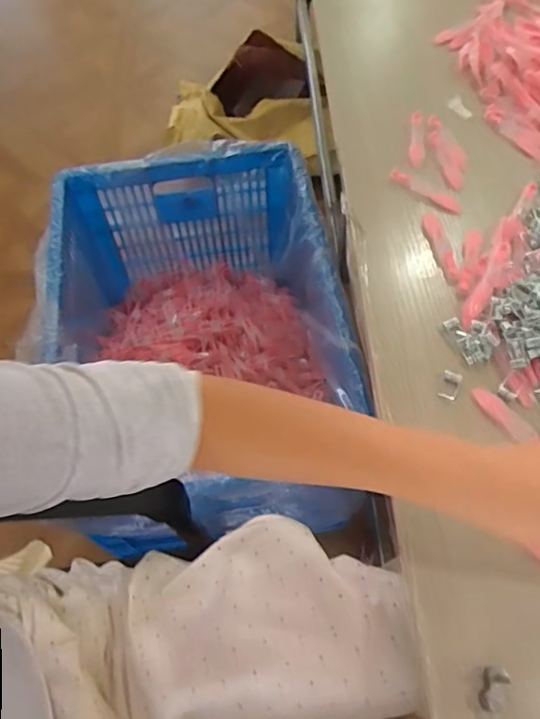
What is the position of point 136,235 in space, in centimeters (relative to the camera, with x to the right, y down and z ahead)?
(-30.1, -28.0, 126.3)

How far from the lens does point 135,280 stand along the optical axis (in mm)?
1360

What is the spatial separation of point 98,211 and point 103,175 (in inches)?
3.87

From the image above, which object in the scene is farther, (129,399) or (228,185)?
(228,185)

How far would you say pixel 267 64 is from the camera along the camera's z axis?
61.81 inches

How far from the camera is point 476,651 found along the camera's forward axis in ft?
1.13

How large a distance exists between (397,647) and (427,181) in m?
0.42

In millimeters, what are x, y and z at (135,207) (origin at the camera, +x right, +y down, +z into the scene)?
(-286, -324, 1193)

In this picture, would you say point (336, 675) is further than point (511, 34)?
No

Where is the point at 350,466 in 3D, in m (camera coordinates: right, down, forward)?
(0.049, 0.065, 0.340)

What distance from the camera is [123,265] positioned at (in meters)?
1.32

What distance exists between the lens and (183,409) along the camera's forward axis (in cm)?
35.2

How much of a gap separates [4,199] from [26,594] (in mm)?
1571

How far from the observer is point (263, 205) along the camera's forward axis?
123.8 centimetres

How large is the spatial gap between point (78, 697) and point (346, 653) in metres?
0.20

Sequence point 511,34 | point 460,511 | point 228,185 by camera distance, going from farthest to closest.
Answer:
point 228,185 → point 511,34 → point 460,511

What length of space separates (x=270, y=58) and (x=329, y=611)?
1564 mm

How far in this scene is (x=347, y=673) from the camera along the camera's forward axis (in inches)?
15.17

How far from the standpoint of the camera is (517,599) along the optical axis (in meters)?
0.36

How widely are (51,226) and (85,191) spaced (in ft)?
0.48

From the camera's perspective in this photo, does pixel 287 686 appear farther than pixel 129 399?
Yes

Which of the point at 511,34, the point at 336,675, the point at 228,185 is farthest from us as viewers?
the point at 228,185

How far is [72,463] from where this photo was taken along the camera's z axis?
0.29 metres
